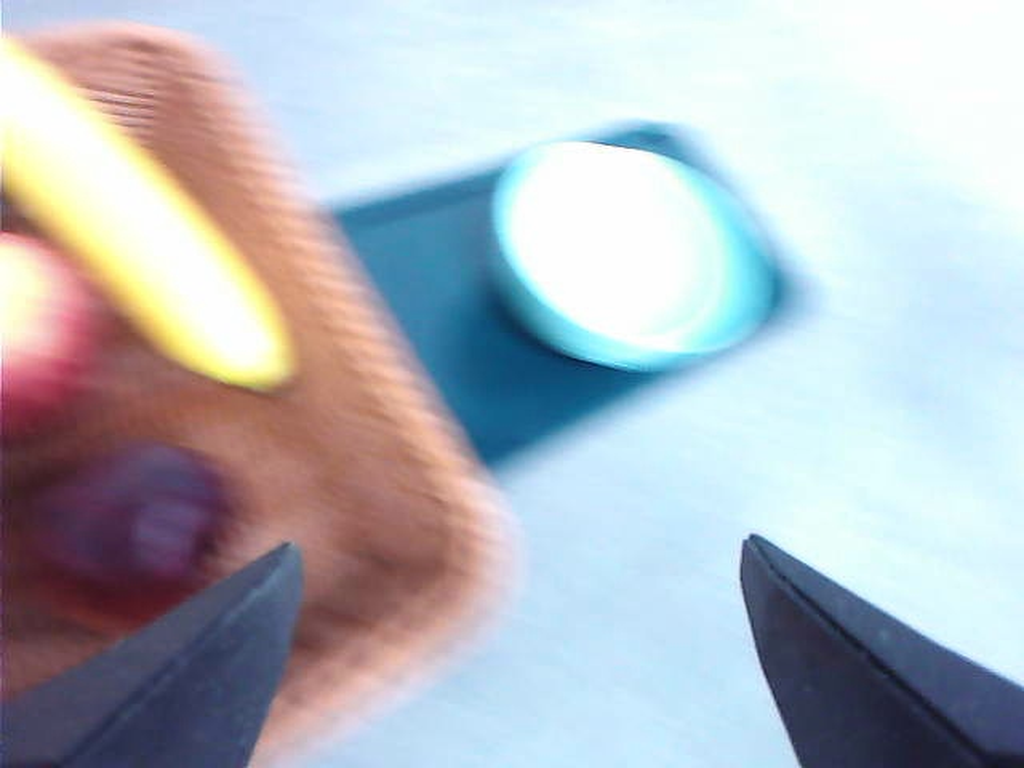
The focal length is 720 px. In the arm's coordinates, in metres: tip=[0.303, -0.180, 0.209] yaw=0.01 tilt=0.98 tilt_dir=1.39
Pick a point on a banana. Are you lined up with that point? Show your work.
Banana: pixel (90, 188)
Going straight down, the gripper lands at: (393, 736)
Error right in the picture ≈ -0.137 m
Error up in the picture ≈ 0.165 m
Picture right, in the arm's axes = (cos(yaw), sin(yaw)) = (cos(0.01), sin(0.01)) = (1.000, 0.010)
Picture up, in the arm's axes = (-sin(yaw), cos(yaw)) = (-0.010, 1.000)
Move = error right × picture right + error up × picture up = -0.137 × (1.000, 0.010) + 0.165 × (-0.010, 1.000) = (-0.139, 0.164) m
Target = tip + move = (0.303, -0.180) + (-0.139, 0.164) = (0.164, -0.016) m
Length of the move = √((-0.139)² + 0.164²) = 0.215 m
Lined up (within 0.02 m)? 0.215 ≥ 0.02, so no
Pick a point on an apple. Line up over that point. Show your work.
Apple: pixel (48, 304)
Going straight down, the gripper lands at: (393, 736)
Error right in the picture ≈ -0.132 m
Error up in the picture ≈ 0.109 m
Picture right, in the arm's axes = (cos(yaw), sin(yaw)) = (cos(0.01), sin(0.01)) = (1.000, 0.010)
Picture up, in the arm's axes = (-sin(yaw), cos(yaw)) = (-0.010, 1.000)
Move = error right × picture right + error up × picture up = -0.132 × (1.000, 0.010) + 0.109 × (-0.010, 1.000) = (-0.133, 0.108) m
Target = tip + move = (0.303, -0.180) + (-0.133, 0.108) = (0.170, -0.072) m
Length of the move = √((-0.133)² + 0.108²) = 0.171 m
Lined up already (within 0.02 m)? 0.171 ≥ 0.02, so no
